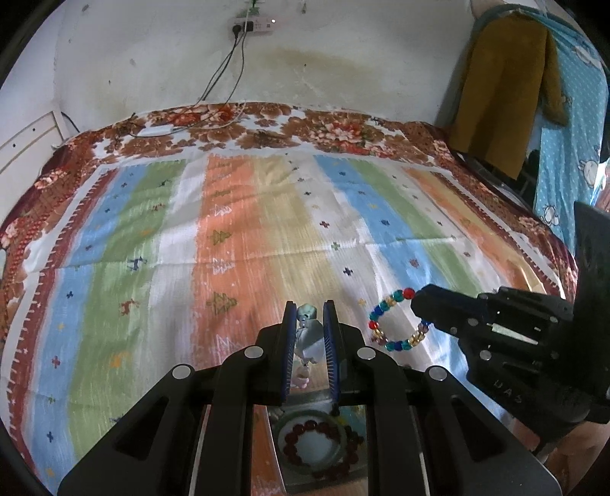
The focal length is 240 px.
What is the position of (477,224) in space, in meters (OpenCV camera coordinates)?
(0.520, -0.084, 0.587)

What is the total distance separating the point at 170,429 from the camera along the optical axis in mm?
40

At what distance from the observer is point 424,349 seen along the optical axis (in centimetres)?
27.2

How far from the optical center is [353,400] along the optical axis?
64mm

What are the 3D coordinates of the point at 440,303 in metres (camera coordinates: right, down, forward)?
(0.086, 0.033, 0.133)

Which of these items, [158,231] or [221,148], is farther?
[221,148]

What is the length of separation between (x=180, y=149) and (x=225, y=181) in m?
0.283

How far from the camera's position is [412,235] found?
46.5cm

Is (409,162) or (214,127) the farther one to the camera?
(409,162)

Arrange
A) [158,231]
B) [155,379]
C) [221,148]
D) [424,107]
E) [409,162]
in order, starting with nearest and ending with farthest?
[155,379] < [158,231] < [221,148] < [409,162] < [424,107]

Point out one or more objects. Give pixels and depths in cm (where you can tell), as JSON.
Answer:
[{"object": "woven striped cloth", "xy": [236, 237], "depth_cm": 37.9}, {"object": "multicoloured bracelet", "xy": [397, 319]}]

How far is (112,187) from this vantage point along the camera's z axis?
423 millimetres

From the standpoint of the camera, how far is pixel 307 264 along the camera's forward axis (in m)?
0.359

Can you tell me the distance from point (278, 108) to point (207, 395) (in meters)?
0.999

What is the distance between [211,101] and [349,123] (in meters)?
0.603

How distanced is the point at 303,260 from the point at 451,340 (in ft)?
0.879

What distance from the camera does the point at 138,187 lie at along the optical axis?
43.5 centimetres

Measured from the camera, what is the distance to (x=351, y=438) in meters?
0.183
